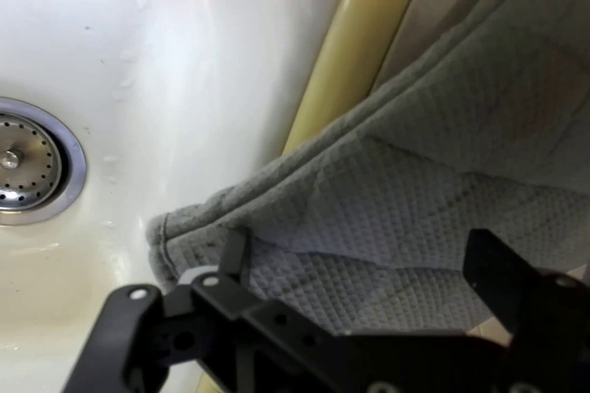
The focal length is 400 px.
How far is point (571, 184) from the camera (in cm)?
17.8
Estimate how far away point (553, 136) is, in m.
0.160
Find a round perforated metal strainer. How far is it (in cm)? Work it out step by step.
Location: (2, 161)
Opposite edges: (2, 113), (2, 209)
Apparent span = 209 − 113 = 96 px
Actual span ≈ 8.1 cm
Distance from the camera = focal length × actual span ÷ apparent span = 400 × 8.1 ÷ 96 = 33.8 cm
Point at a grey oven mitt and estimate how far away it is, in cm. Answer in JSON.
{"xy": [481, 145], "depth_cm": 15.1}
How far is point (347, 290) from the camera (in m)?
0.174
